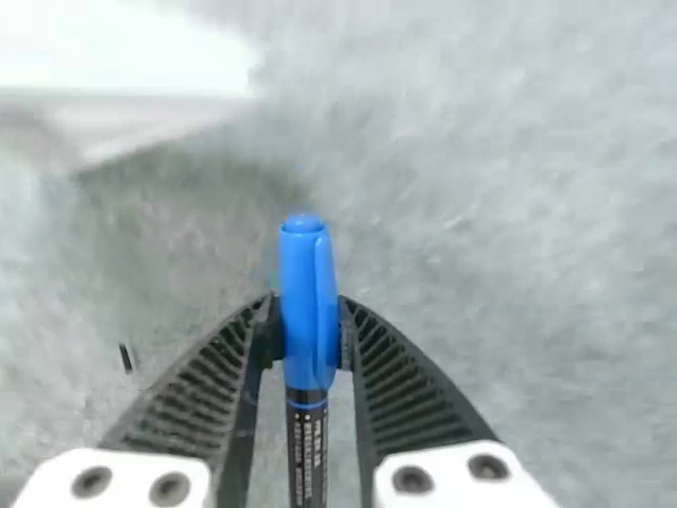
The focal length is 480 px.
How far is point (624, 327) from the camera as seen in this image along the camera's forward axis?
7.71 inches

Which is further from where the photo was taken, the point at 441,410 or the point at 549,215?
the point at 549,215

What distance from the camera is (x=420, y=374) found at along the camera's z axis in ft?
0.335

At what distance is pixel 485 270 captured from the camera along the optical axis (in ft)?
0.658

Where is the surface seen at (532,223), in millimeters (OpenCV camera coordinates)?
(83, -10, 201)

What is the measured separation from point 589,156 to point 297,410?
0.526 ft

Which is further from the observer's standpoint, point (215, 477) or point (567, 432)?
point (567, 432)

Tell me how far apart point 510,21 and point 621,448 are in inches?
7.20

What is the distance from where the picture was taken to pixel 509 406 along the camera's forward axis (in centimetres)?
19.6

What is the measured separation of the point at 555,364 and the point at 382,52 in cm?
15.0

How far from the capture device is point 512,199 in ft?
0.665

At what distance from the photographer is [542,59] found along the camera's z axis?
0.208 meters

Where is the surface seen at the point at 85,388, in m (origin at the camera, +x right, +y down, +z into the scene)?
(-0.105, 0.060, 0.204)

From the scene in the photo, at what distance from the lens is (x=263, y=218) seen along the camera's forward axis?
0.207 metres

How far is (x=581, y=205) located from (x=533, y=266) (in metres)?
0.032

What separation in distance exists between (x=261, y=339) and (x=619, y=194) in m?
0.166

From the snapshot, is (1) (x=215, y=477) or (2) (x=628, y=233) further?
(2) (x=628, y=233)

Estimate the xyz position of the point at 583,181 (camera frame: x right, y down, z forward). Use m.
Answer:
(0.105, -0.027, 0.202)

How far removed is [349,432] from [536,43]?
18.3 cm

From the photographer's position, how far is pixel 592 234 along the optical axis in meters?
0.200

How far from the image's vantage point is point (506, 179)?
0.204 m
